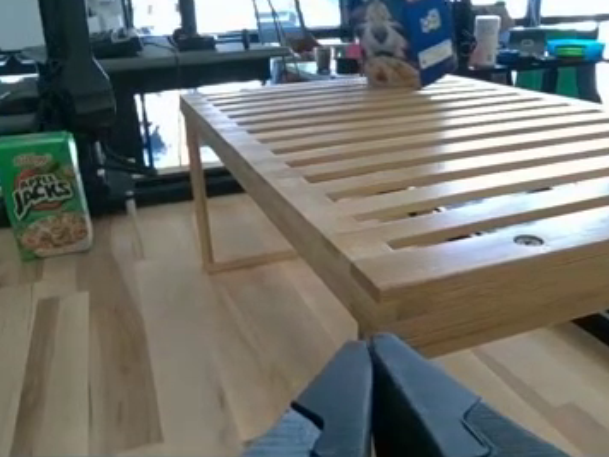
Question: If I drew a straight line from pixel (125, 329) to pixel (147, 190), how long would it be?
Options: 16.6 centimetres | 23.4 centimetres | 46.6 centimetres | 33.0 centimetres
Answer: 33.0 centimetres

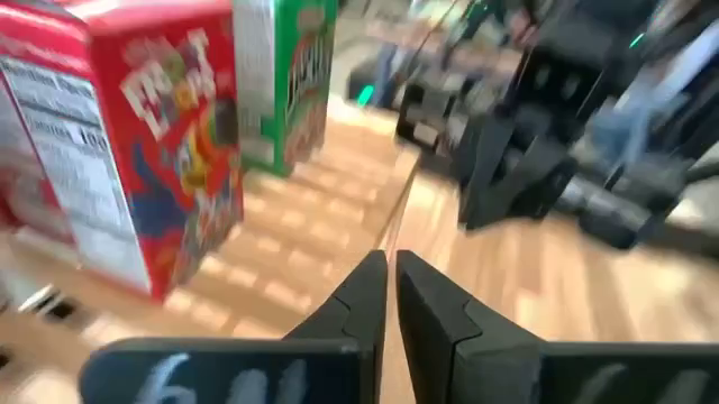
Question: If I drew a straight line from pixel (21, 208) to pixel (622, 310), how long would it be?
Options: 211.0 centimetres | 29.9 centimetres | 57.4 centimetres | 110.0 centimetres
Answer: 57.4 centimetres

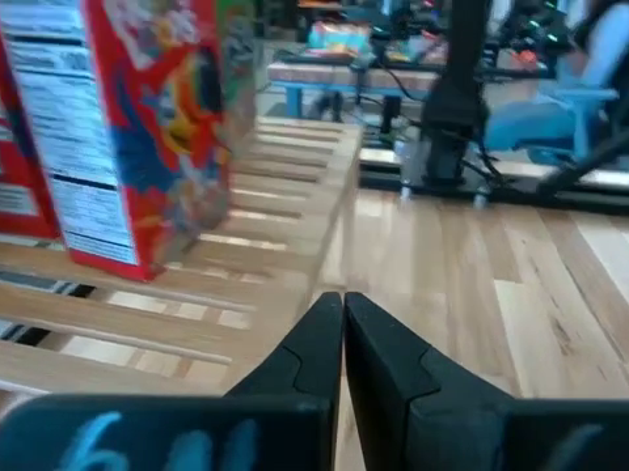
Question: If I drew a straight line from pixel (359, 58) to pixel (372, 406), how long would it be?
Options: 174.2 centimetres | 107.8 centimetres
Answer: 174.2 centimetres

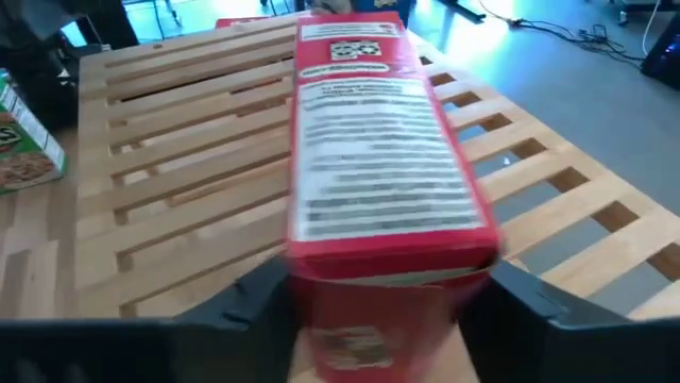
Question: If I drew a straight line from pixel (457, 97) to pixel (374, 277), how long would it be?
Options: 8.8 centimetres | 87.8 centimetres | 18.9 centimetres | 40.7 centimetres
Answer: 18.9 centimetres

